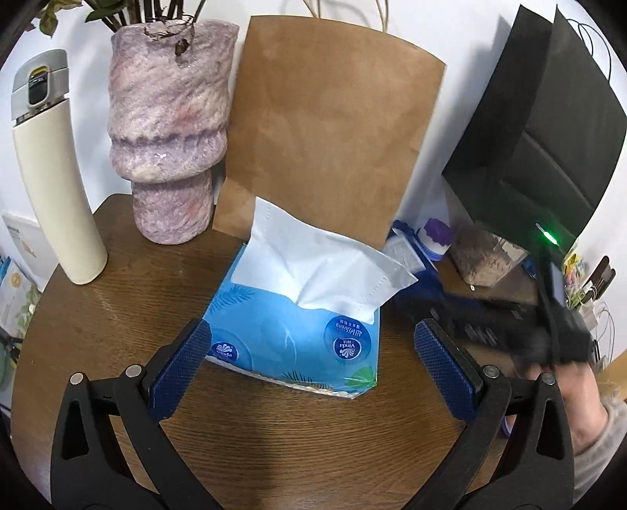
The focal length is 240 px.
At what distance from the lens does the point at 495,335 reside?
0.122 meters

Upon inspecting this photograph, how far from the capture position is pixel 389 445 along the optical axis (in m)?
0.158

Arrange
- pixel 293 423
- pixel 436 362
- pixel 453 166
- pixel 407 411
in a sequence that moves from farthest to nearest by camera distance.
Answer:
pixel 453 166, pixel 407 411, pixel 293 423, pixel 436 362

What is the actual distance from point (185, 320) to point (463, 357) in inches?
8.61

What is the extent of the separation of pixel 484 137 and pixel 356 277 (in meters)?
0.246

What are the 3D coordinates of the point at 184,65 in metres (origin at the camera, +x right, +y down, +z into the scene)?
(-0.095, -0.137, 0.122)

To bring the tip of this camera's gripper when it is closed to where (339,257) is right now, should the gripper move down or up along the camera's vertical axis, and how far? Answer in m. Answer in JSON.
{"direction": "up", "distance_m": 0.029}

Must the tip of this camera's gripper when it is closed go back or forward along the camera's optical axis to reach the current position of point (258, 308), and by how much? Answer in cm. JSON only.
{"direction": "forward", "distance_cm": 3.4}

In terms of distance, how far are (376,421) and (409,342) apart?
0.102m

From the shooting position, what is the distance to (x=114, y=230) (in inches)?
9.44

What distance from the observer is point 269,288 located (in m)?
0.176

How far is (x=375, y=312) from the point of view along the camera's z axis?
19.5cm

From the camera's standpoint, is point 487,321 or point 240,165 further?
point 240,165

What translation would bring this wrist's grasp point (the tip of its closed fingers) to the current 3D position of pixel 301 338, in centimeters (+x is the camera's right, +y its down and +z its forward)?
(-0.7, 2.7, 2.8)

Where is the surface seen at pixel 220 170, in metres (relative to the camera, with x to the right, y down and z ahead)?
(-0.110, -0.094, 0.266)

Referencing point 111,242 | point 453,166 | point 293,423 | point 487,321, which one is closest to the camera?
point 487,321

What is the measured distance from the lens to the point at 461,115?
24.3 cm

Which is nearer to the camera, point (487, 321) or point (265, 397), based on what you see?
point (487, 321)

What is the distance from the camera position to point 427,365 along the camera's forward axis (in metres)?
0.091

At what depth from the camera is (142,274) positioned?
21.5 centimetres

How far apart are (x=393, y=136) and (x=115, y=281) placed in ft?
1.060

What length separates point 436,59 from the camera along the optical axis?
6.05 inches

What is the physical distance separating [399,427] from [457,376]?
0.167 m

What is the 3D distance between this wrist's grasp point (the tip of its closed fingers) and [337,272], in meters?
0.046

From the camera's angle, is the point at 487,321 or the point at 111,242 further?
the point at 111,242

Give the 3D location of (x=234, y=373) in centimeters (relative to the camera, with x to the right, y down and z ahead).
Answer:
(-6.5, 10.6, 17.9)

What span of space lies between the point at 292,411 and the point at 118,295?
8.06 inches
